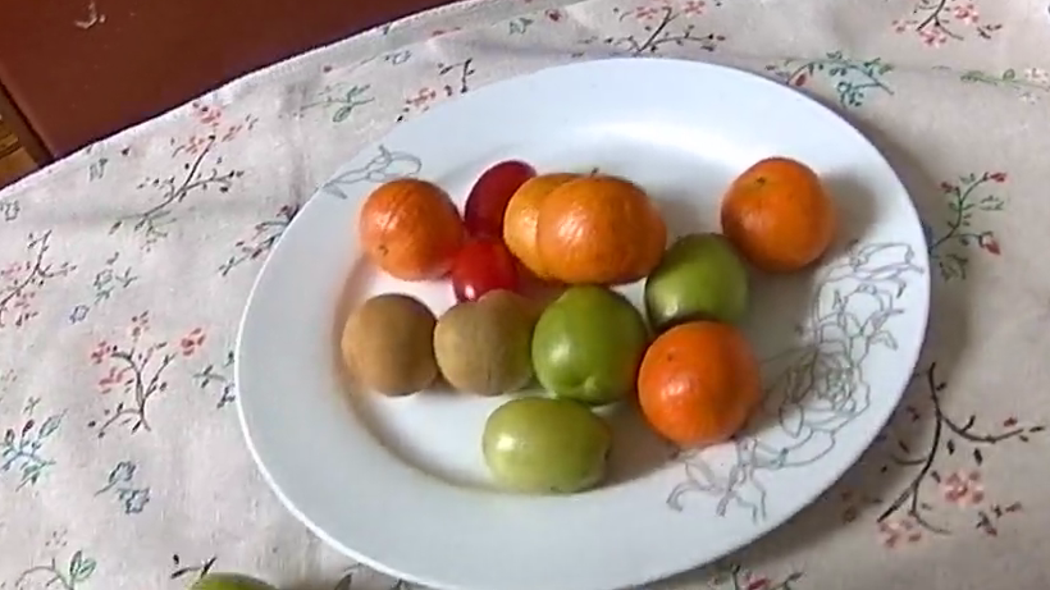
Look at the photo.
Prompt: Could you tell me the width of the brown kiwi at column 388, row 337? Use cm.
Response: 3 centimeters.

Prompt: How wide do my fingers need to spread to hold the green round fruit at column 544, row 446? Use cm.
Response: 3 centimeters.

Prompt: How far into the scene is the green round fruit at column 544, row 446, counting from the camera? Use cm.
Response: 22 centimeters.

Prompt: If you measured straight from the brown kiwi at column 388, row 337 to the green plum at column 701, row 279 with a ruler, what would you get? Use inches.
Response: 3 inches.

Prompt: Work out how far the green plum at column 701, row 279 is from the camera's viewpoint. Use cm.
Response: 23 centimeters.

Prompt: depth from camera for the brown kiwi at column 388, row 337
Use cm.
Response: 26 centimeters.

